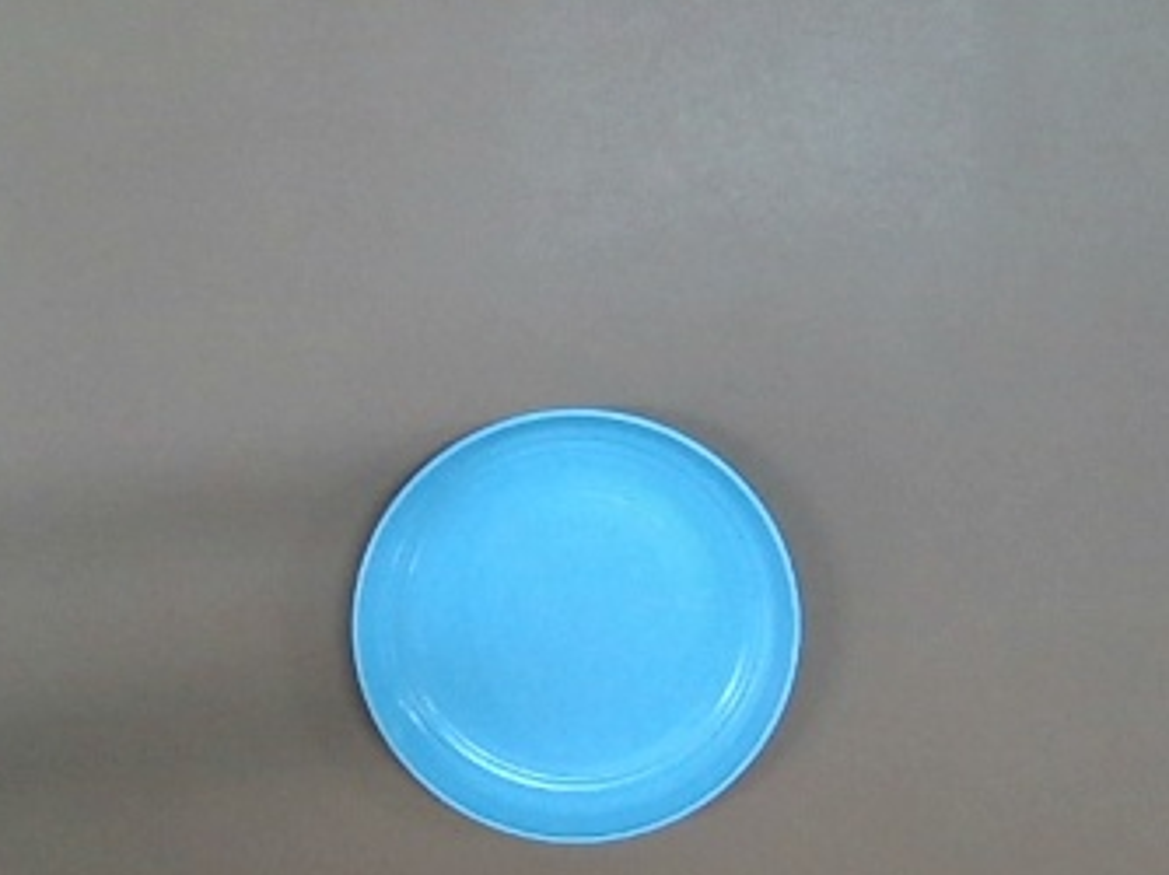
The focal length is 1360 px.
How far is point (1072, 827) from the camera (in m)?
0.631
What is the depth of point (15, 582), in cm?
61.6
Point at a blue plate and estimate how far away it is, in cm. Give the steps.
Position in the image: (575, 621)
Opposite edges: (351, 626), (803, 626)
Size in the image = 803 − 351 = 452 px
Real size ≈ 19.9 cm
Distance = focal length × real size / size in the image = 1360 × 19.9 / 452 = 59.9 cm
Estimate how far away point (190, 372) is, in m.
0.600
